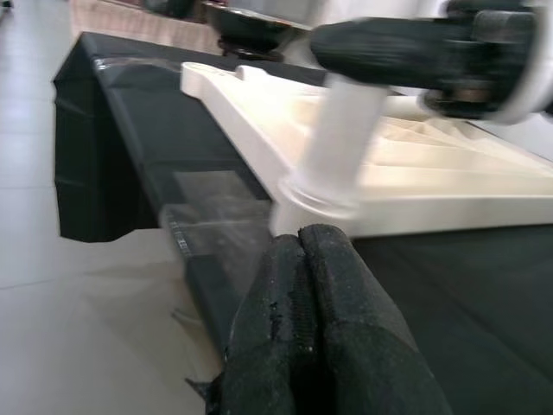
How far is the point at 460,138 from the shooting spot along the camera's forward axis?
50.0 cm

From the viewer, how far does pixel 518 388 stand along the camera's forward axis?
0.572 ft

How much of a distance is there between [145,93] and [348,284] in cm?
40.3

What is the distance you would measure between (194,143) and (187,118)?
2.36 inches

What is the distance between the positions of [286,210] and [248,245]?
0.031 metres

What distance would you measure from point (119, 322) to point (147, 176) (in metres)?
0.672

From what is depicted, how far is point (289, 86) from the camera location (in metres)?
0.440

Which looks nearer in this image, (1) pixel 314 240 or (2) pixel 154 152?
(1) pixel 314 240

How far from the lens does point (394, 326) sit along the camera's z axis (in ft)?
0.199

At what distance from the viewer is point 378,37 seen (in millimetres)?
145

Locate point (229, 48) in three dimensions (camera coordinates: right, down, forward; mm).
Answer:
(-161, -487, 1087)

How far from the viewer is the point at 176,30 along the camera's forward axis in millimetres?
1160

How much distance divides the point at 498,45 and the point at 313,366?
15.1cm

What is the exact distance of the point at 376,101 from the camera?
0.171 m

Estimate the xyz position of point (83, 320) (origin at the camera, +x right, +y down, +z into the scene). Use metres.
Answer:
(-0.450, 0.264, 0.784)

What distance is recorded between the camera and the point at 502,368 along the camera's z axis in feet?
0.602

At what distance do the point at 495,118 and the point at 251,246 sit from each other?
0.469 feet

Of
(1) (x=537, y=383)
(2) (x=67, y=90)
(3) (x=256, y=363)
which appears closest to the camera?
(3) (x=256, y=363)

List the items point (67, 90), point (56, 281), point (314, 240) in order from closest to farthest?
point (314, 240) → point (67, 90) → point (56, 281)

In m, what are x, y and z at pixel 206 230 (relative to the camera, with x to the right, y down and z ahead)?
(-0.046, 0.016, 0.213)

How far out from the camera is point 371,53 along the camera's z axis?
0.147 meters

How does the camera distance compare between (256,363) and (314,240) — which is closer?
(256,363)

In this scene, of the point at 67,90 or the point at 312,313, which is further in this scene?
the point at 67,90
